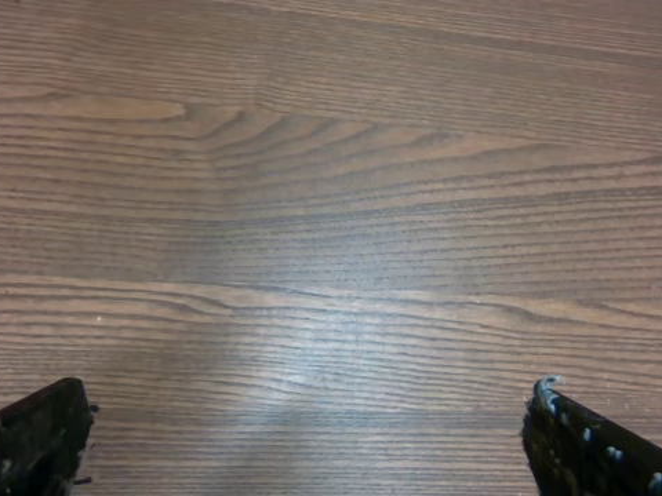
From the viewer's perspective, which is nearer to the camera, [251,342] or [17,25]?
[251,342]

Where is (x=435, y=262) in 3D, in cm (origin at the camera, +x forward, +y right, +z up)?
(29.9, 6.8, -1.0)

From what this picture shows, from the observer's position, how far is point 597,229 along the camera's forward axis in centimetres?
32.9

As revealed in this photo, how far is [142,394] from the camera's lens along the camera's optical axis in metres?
0.244

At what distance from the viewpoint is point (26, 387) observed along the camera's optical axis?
23.4 centimetres

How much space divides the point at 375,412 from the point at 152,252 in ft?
0.538

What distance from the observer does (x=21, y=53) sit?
0.288 meters

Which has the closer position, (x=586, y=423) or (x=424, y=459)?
(x=586, y=423)

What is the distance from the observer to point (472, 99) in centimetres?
34.2

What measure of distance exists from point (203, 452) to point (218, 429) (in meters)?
0.014

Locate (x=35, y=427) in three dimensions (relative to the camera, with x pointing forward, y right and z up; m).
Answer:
(0.075, -0.052, -0.031)

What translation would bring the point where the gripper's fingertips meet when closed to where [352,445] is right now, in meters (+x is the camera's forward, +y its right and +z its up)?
(0.162, 0.017, -0.080)

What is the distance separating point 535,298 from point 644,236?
0.350ft

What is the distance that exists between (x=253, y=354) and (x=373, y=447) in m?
0.087

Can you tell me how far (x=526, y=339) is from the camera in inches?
11.61

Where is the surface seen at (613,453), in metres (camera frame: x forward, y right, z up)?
(0.071, 0.044, -0.032)

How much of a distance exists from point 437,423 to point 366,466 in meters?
0.050

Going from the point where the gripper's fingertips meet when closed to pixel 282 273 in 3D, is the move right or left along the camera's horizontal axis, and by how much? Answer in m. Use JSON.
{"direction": "left", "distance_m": 0.026}

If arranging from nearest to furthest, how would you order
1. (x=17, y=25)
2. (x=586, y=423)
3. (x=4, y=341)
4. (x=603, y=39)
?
(x=586, y=423) → (x=4, y=341) → (x=17, y=25) → (x=603, y=39)

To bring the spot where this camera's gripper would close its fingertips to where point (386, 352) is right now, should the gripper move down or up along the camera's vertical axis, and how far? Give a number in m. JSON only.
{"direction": "down", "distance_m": 0.030}

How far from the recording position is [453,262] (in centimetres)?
30.1

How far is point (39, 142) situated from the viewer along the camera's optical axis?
0.273m

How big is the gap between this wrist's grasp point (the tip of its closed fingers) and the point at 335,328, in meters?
0.180

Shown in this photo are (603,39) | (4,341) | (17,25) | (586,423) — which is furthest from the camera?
(603,39)

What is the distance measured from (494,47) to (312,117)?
0.547ft

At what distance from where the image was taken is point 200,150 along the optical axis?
291mm

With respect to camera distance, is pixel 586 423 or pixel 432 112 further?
pixel 432 112
